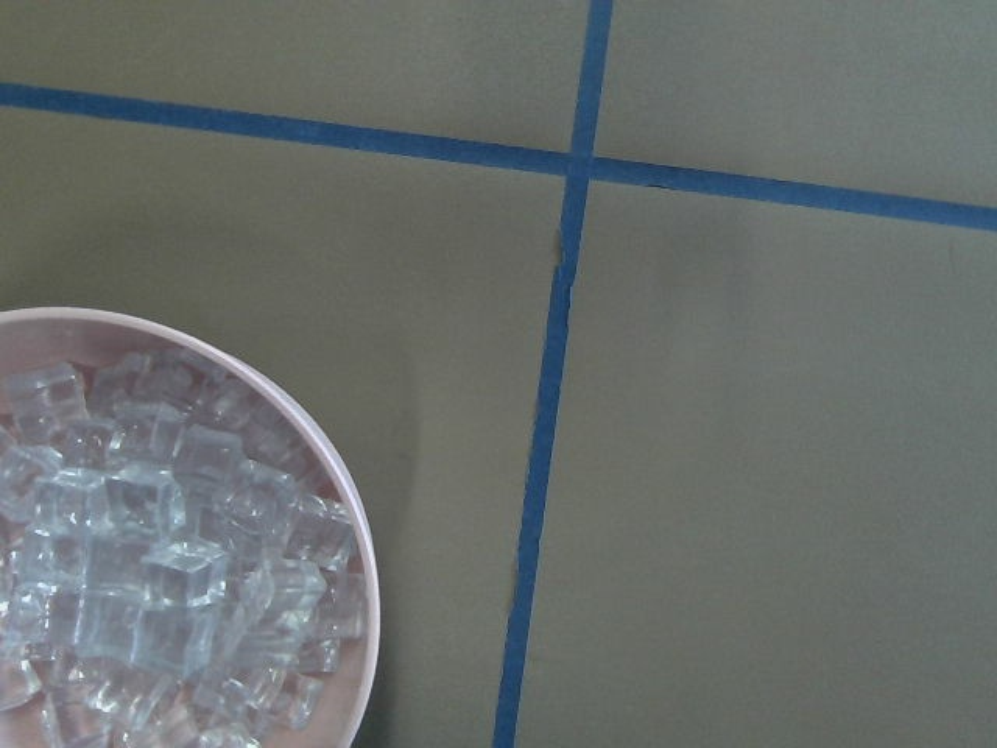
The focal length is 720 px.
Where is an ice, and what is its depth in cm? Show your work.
Position in the image: (47, 401)
Edges: (13, 412), (82, 397)
Apparent size = √((82 - 13)² + (412 - 397)²) = 71 px
True size ≈ 2.7 cm
Distance from the camera = focal length × true size / apparent size = 720 × 2.7 / 71 = 27.4 cm
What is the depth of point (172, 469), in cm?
27.3
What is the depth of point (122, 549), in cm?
27.2
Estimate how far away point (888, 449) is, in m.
0.330
